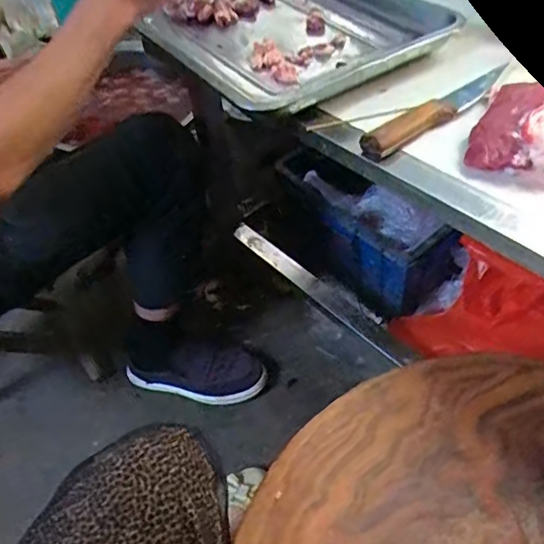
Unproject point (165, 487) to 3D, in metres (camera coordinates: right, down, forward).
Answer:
(-0.077, 0.156, 0.386)

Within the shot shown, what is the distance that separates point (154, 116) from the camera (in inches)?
27.95

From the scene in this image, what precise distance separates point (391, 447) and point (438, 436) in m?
0.04

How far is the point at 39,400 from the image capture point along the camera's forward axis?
98.2 centimetres

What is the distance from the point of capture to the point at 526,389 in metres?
0.51

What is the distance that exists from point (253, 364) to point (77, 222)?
401 mm

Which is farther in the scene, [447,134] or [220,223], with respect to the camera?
[220,223]

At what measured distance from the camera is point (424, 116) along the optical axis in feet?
1.86

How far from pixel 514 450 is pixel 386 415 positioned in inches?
4.49

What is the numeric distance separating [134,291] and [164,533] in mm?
676

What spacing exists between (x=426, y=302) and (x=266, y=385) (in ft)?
1.12

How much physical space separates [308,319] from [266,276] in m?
0.13

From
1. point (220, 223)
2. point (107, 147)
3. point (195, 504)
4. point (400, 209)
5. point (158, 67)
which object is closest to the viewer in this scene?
point (195, 504)

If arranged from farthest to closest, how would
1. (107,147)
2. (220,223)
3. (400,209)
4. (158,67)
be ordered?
(220,223) → (158,67) → (400,209) → (107,147)

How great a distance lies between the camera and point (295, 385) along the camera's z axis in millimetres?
952

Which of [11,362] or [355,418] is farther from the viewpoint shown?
[11,362]

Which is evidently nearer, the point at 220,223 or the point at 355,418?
the point at 355,418

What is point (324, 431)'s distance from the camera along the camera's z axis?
1.640 feet

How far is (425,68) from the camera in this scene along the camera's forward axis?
663 millimetres

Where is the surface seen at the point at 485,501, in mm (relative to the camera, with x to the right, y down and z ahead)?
(181, 195, 451)

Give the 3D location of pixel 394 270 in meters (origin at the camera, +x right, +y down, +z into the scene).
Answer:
(0.218, -0.003, 0.950)

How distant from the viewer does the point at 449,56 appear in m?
0.66

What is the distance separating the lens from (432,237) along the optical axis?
2.876 feet
